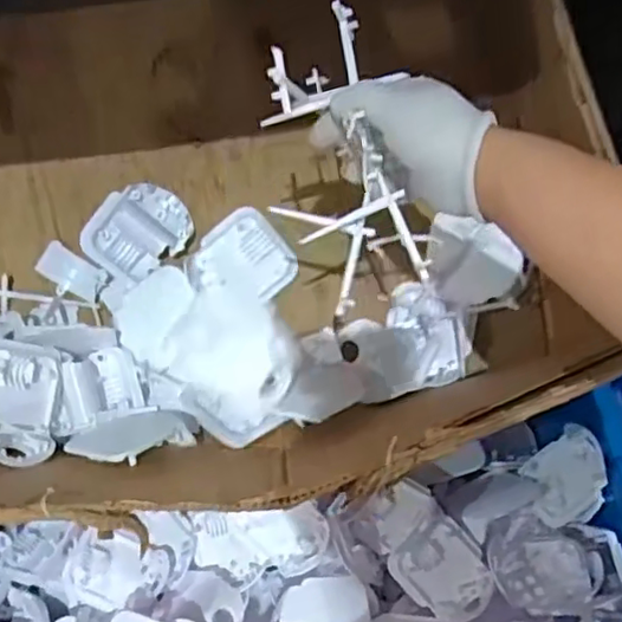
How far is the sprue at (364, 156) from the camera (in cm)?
48.4
